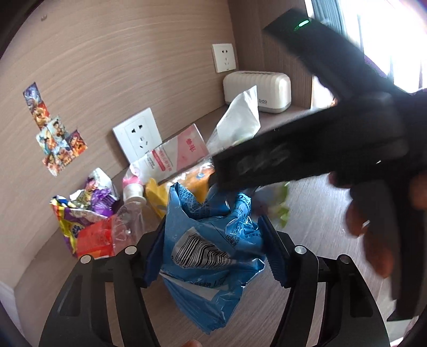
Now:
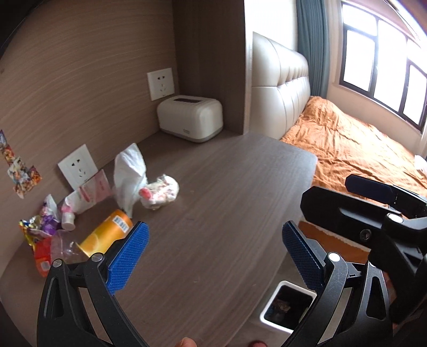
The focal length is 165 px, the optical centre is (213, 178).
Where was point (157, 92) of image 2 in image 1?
[222, 65]
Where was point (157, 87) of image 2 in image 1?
[222, 60]
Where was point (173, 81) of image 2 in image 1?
[234, 57]
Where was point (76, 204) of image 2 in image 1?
[145, 174]
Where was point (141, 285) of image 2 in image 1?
hidden
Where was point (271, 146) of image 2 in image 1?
hidden
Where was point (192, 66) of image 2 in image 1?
[254, 43]
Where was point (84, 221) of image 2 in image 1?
hidden
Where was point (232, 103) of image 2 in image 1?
[299, 78]
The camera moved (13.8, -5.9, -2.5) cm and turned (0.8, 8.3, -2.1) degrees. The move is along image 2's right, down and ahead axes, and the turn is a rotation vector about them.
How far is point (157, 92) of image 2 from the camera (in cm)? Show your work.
Match in image 1: (222, 65)
Lens distortion: too large to triangulate
Depth by eye ≈ 39.6 cm
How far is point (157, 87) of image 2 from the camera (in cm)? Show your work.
Match in image 1: (222, 60)
Lens distortion: too large to triangulate
Depth by eye ≈ 39.0 cm
